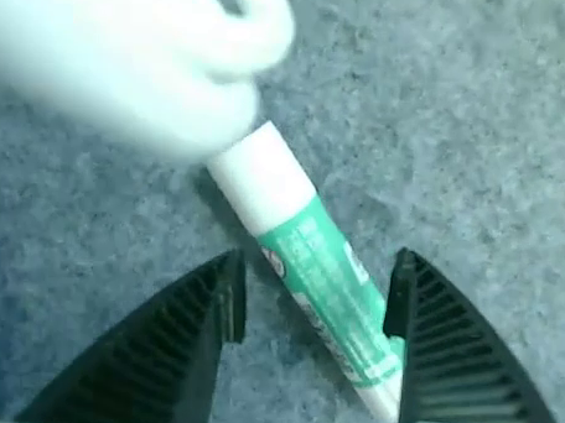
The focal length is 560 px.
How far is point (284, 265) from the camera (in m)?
0.14
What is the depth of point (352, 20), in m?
0.15
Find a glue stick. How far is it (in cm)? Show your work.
Position in the image: (259, 175)
Endpoints: (294, 296), (354, 257)
Span in pixels = √((354 − 294)² + (296 − 257)²) = 72 px
Real span ≈ 1.8 cm
Distance from the camera = focal length × real span / span in pixels = 560 × 1.8 / 72 = 14.0 cm
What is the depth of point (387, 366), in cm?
14.2
